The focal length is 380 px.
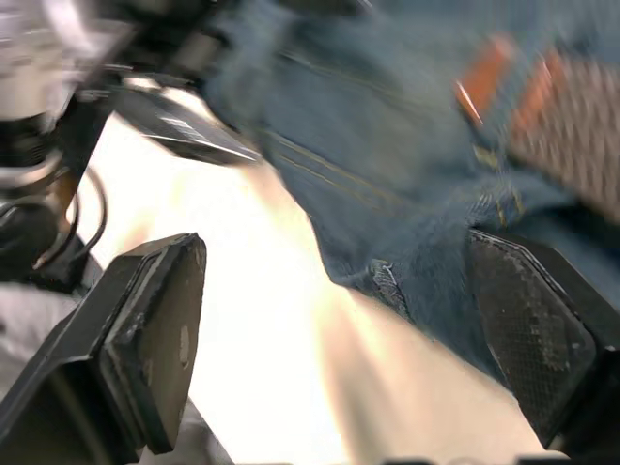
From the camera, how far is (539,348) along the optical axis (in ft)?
0.223

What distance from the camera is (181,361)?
0.242 feet

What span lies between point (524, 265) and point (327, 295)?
0.155 m

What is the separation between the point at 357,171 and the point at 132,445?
159 millimetres

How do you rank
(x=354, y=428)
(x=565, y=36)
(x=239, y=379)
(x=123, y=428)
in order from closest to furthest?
(x=123, y=428) → (x=565, y=36) → (x=354, y=428) → (x=239, y=379)

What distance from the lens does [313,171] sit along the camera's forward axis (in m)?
0.213

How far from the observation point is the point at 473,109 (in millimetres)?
156

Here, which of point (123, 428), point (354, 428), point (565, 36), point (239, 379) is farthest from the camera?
point (239, 379)

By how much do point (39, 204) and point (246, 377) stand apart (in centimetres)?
22.7

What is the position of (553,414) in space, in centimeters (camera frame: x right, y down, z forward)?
(4.2, 3.2, 6.5)

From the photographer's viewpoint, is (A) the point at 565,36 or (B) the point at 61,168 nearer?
(A) the point at 565,36

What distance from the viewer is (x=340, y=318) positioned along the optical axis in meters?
0.210

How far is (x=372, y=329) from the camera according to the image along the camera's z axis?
0.632 feet

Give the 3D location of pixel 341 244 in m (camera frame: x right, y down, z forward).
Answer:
(0.017, 0.008, 0.197)

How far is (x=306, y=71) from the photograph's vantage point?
0.219m

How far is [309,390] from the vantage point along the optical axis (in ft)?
0.700

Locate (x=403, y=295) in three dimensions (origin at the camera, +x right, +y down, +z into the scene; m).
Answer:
(0.039, 0.027, 0.157)

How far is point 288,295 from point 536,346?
18.5 cm

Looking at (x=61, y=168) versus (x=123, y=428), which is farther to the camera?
(x=61, y=168)

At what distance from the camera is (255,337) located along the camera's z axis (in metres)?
0.256

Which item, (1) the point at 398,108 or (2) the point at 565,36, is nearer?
(2) the point at 565,36

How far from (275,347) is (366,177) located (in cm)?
12.2

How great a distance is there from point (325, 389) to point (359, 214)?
0.316 feet
